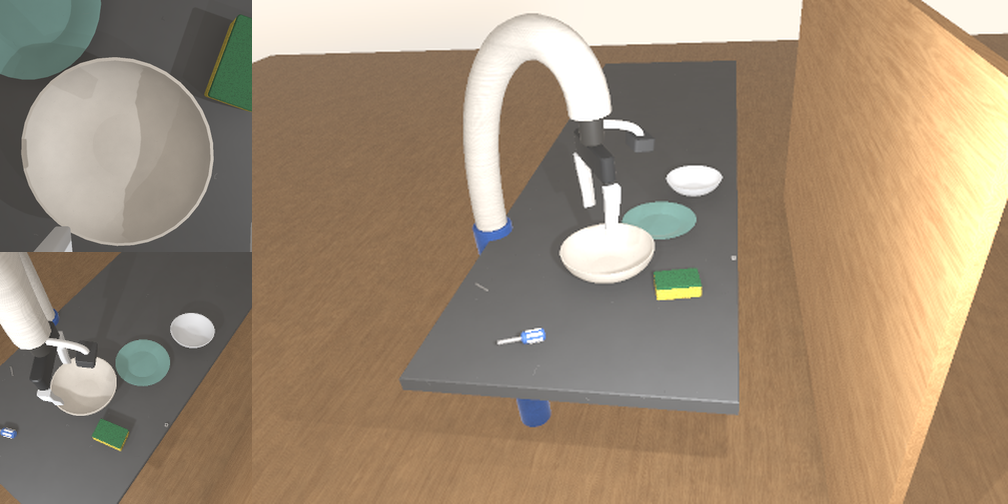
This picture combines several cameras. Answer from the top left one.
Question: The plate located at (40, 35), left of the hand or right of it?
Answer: left

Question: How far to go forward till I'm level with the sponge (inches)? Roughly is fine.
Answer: 5 inches

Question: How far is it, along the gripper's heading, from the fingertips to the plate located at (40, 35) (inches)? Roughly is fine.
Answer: 6 inches

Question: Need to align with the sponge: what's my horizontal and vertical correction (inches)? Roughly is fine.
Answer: 3 inches to the right / 5 inches up

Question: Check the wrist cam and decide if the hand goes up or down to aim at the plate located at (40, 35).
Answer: up

